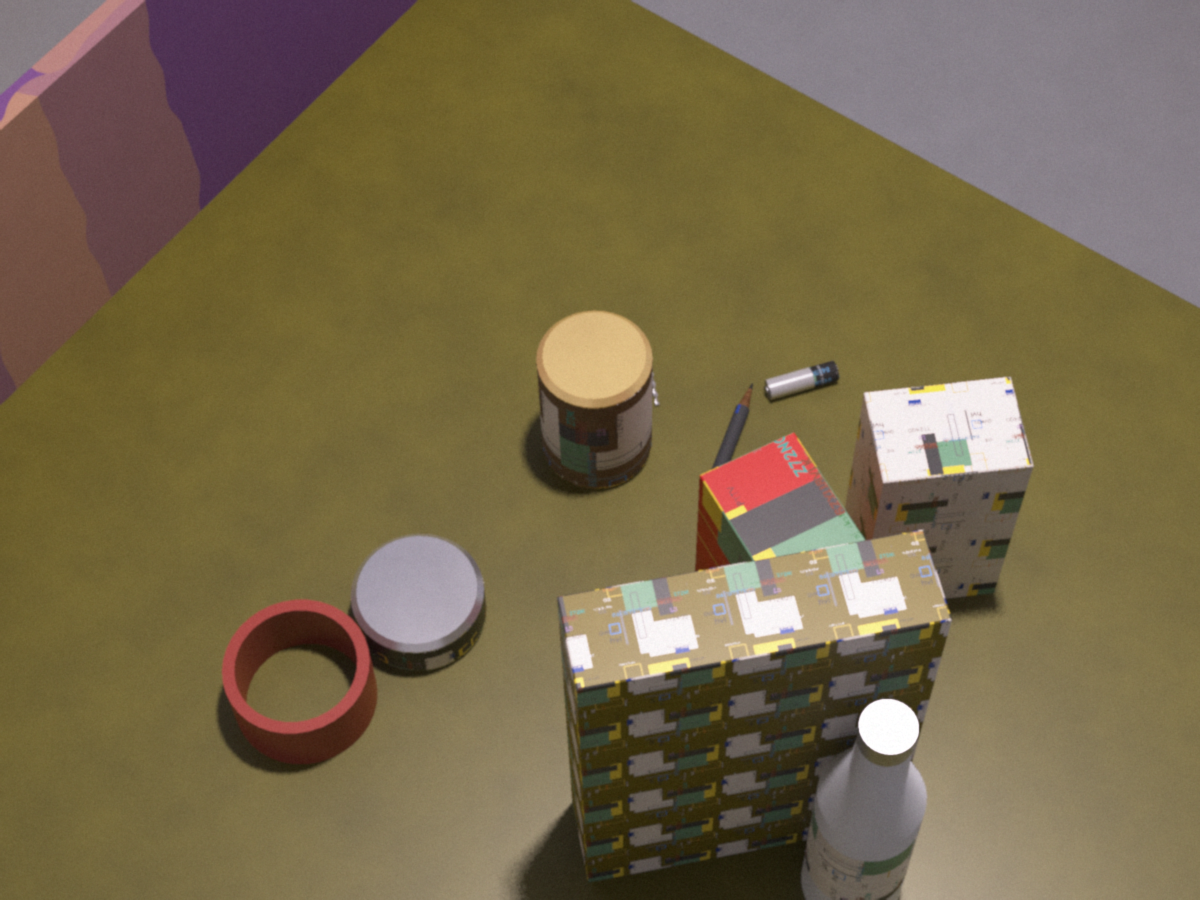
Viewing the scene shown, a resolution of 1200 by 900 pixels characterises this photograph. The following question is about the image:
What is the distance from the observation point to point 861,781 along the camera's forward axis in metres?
1.134

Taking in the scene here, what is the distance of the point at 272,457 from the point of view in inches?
57.41

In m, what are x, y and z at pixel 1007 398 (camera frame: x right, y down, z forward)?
(0.243, -0.031, 1.280)

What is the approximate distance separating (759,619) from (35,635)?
0.546 meters

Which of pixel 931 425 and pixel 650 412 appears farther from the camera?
pixel 650 412

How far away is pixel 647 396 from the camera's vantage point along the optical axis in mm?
1379

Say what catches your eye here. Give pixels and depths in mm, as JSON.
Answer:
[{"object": "pen", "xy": [734, 430], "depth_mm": 1452}]

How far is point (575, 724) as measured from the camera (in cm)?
112.7

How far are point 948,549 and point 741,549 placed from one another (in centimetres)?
16.4

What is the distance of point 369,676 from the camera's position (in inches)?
52.24

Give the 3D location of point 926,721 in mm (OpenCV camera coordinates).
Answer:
(205, 171, 1351)

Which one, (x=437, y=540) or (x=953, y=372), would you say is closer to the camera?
(x=437, y=540)

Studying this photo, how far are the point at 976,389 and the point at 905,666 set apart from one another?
23.4 cm

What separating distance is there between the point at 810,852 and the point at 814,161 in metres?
0.563

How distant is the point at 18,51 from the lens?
2.573 m

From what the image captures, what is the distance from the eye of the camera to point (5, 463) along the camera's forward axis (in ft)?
4.788

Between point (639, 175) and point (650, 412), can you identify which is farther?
point (639, 175)

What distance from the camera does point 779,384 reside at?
4.808 feet
